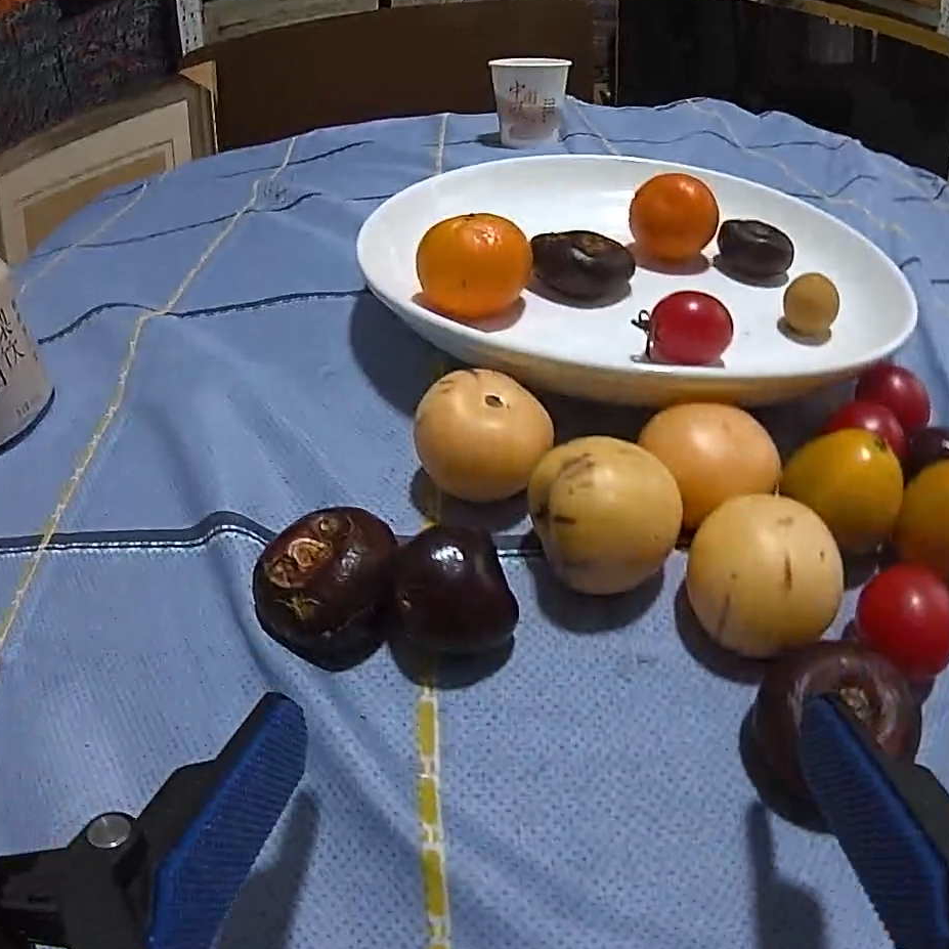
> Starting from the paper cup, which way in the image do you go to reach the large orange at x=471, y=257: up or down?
down
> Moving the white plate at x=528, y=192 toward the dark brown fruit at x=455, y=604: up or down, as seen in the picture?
down
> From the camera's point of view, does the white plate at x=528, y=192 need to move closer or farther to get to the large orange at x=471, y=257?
closer
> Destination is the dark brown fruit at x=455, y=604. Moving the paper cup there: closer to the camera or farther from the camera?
closer
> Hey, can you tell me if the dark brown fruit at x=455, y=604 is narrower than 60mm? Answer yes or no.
yes
